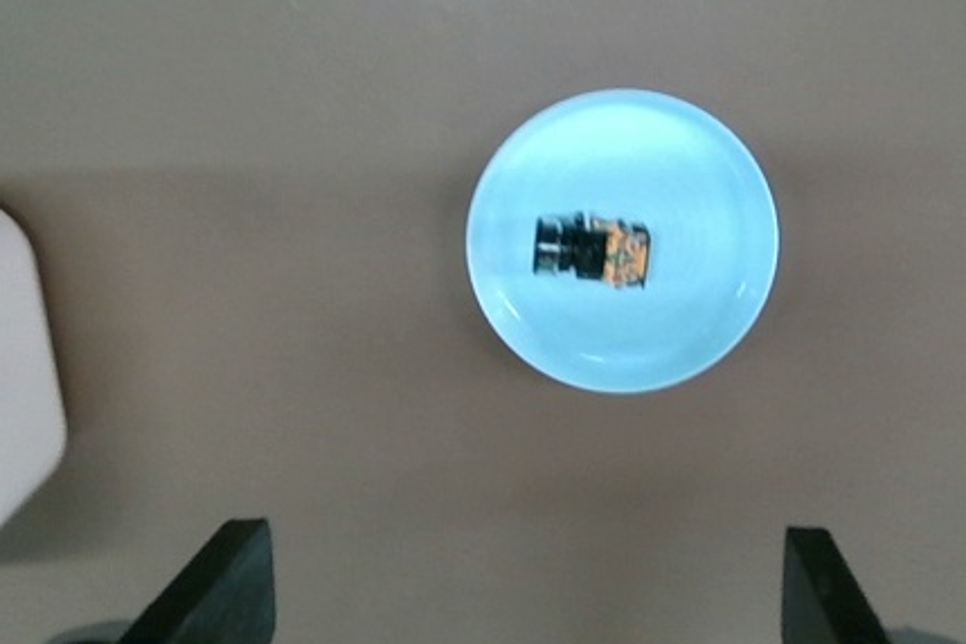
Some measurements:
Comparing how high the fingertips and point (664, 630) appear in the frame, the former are higher.
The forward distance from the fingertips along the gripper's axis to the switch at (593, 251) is 34cm.
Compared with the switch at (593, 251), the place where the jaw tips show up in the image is lower.
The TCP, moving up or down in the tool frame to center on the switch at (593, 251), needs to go 1cm up.
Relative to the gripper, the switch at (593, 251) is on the right.
